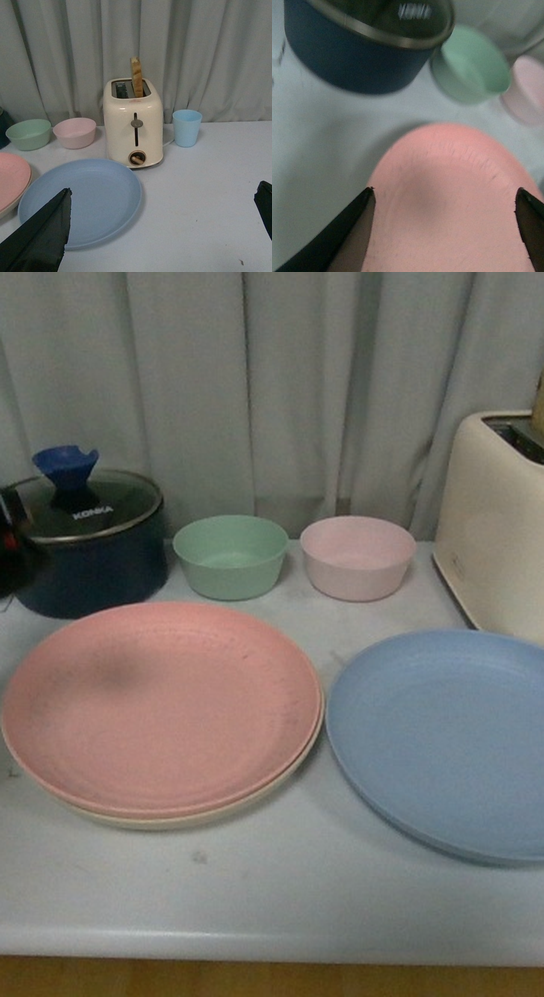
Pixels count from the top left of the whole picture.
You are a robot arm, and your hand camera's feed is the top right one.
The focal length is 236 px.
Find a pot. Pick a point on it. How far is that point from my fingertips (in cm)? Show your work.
Where the fingertips would meet: at (439, 189), depth ≈ 10.2 cm
Pot: at (363, 48), depth ≈ 19.2 cm
Forward = object depth - fingertip depth = 19.2 - 10.2 = 9.0 cm
Right of the fingertips ≈ -5.4 cm
Down from the fingertips ≈ -9.6 cm
Straight-line distance = √(forward² + right² + down²) = √(9.0² + (-5.4)² + (-9.6)²) = 14.2 cm
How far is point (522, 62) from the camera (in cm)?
39.3
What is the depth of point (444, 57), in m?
0.297
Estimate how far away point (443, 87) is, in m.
0.317
